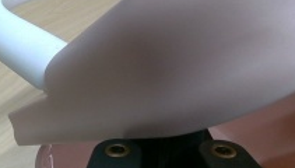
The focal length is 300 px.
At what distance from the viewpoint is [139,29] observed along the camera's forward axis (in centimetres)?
6.8

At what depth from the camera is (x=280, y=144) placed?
1.018ft

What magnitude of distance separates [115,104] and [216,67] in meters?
0.029

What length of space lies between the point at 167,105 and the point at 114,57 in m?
0.017

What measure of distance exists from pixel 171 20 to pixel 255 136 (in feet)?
0.967

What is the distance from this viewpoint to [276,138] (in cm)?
31.1

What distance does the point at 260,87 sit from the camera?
0.068 meters

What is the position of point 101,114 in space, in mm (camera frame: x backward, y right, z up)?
(-87, -13, -9)

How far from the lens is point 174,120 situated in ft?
0.248

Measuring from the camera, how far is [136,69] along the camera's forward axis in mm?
73

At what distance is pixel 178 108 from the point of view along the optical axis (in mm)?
73

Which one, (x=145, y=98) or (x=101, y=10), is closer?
(x=145, y=98)

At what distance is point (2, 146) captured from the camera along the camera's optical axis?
29.4cm

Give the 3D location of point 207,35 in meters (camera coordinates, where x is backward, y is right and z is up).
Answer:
(-0.065, 0.012, 0.010)

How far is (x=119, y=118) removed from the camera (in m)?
0.084

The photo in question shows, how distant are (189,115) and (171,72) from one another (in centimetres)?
1.2

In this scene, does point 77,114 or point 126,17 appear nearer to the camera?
point 126,17

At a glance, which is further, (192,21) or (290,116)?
(290,116)

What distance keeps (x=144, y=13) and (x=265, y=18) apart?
25 mm

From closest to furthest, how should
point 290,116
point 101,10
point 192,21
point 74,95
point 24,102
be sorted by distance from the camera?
point 192,21
point 74,95
point 290,116
point 24,102
point 101,10

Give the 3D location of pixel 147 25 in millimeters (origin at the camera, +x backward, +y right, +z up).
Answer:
(-67, 0, 13)

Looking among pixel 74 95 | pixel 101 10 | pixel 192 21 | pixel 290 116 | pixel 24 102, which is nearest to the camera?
pixel 192 21

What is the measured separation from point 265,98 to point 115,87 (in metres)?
0.036
